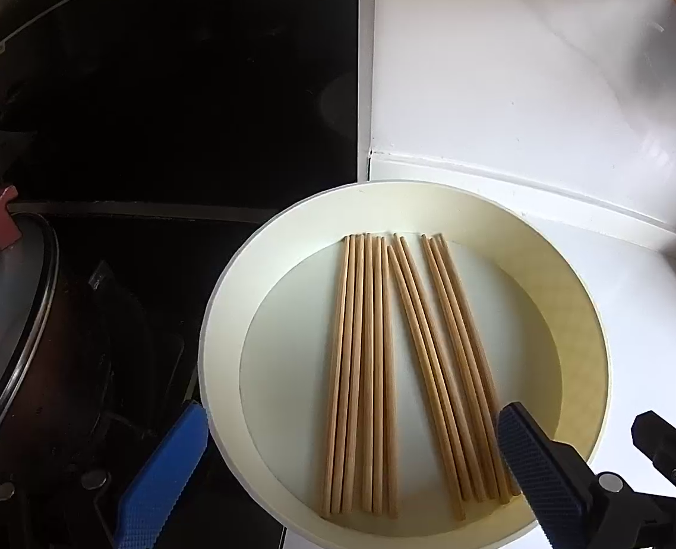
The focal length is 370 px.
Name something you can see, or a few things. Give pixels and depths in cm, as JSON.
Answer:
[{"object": "white counter", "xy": [621, 321], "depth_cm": 30.8}, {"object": "round white tray", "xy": [223, 321], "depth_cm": 24.8}, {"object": "dark stove", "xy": [175, 101], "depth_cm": 29.4}, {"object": "chopsticks", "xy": [379, 374], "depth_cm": 25.8}]

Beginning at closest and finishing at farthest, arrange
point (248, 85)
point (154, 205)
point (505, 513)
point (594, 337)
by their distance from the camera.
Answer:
point (505, 513) → point (594, 337) → point (248, 85) → point (154, 205)

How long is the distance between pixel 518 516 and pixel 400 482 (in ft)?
0.274

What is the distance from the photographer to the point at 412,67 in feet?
1.024

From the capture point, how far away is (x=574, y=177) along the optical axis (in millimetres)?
354

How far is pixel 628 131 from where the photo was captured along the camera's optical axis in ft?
0.922

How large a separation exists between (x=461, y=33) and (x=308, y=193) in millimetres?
220

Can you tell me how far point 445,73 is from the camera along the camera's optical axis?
1.015ft

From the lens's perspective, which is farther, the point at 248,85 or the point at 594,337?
the point at 248,85

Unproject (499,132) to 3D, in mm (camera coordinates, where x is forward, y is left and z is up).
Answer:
(344, -170, 155)

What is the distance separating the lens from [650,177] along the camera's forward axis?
310 millimetres

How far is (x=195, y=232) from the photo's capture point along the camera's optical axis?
1.281 ft

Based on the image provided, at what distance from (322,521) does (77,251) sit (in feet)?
1.419

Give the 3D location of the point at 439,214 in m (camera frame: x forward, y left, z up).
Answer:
(0.322, -0.092, 0.055)

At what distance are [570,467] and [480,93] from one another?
0.349m

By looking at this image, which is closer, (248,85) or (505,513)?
(505,513)

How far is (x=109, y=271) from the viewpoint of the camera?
0.992 ft

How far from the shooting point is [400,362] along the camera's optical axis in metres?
0.267
